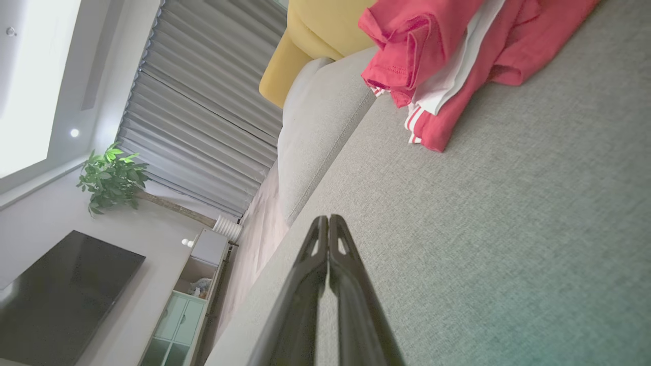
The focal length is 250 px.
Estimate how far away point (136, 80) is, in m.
3.108
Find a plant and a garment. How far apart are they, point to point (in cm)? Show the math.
Plant: at (112, 178), depth ≈ 277.4 cm
Garment: at (448, 56), depth ≈ 16.4 cm
Gap in the image plane ≈ 250.5 cm
Depth gap = 277.4 - 16.4 = 261.0 cm
Straight-line distance = √(gap in the image plane² + depth gap²) = √(250.5² + 261.0²) = 361.8 cm
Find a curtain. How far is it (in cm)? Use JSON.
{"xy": [204, 102], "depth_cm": 334.2}
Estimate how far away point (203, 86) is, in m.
3.252
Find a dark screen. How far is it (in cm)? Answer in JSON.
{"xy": [61, 289], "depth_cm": 191.8}
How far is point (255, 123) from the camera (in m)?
3.555
